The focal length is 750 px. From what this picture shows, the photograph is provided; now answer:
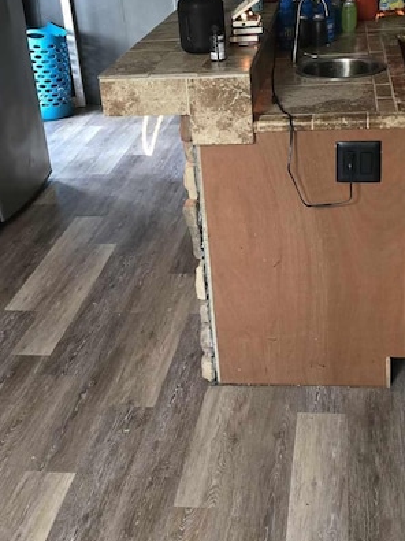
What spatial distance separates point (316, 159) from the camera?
6.61 feet

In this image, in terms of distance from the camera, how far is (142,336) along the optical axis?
270 centimetres

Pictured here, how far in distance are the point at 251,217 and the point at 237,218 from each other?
4cm

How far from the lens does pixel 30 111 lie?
12.6 feet

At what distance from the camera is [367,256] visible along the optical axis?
213 cm

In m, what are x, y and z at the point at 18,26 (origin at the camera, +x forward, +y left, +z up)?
(3.67, 0.92, 1.22)

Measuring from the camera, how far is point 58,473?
213 centimetres

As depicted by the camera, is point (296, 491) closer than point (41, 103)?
Yes

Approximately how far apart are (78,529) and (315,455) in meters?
0.66

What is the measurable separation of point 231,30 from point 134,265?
122cm

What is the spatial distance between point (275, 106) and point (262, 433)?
3.08 feet

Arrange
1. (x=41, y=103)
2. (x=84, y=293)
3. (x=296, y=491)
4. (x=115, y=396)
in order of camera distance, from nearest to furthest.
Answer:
1. (x=296, y=491)
2. (x=115, y=396)
3. (x=84, y=293)
4. (x=41, y=103)

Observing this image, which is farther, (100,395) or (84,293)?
(84,293)

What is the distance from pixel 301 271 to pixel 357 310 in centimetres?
20

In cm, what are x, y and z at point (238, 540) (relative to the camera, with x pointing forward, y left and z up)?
(187, -9, -65)

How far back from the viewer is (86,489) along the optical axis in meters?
2.07

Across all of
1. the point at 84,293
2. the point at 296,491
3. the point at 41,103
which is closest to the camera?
the point at 296,491

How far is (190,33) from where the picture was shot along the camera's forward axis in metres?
2.12

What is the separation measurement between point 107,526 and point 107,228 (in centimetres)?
181

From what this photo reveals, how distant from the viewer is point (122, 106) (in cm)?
202

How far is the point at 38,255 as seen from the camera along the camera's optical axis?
11.0ft

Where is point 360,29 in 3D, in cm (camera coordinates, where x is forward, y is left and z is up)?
(293, -64, 97)

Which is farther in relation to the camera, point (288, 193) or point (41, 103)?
point (41, 103)
